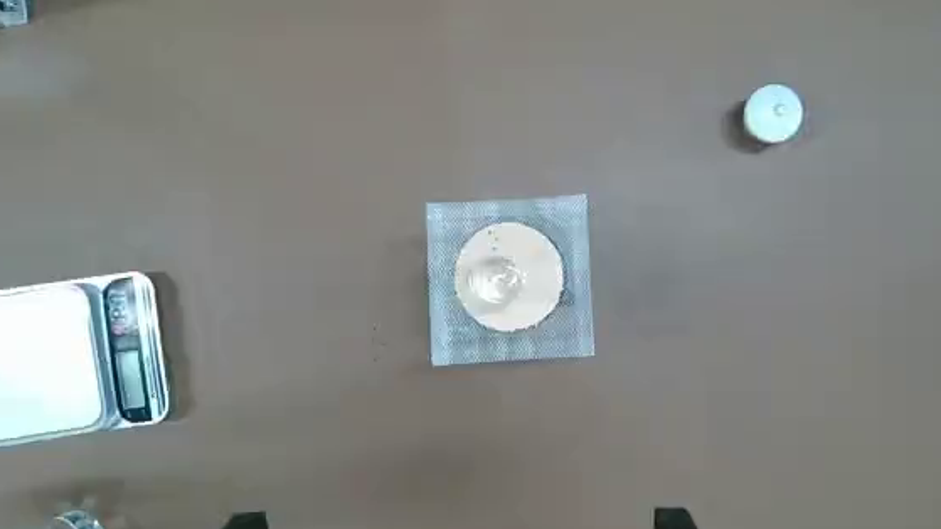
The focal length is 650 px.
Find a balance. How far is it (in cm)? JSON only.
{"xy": [56, 359], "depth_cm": 61.2}
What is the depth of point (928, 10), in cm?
60.8
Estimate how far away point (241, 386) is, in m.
0.641
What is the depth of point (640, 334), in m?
0.623
